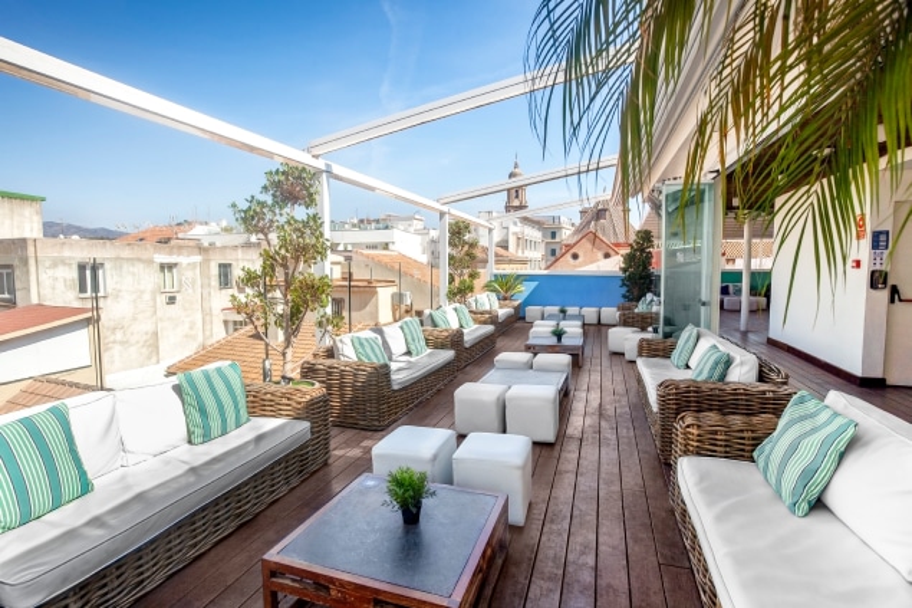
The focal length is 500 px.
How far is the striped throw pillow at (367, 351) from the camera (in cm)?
475.4
